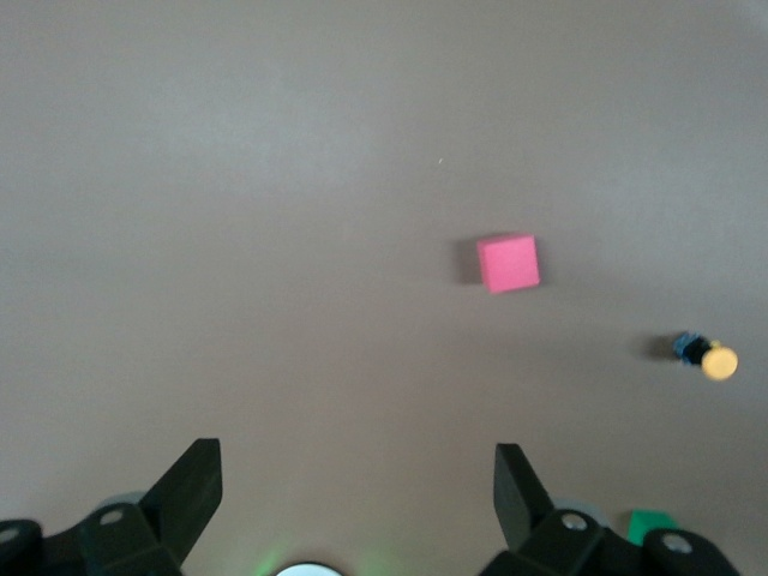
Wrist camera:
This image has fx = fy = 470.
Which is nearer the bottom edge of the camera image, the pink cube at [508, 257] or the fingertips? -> the fingertips
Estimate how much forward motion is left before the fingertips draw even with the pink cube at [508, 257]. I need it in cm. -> 40.0
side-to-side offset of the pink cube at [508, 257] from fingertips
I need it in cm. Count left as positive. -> -15.4
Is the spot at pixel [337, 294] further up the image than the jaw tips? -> yes
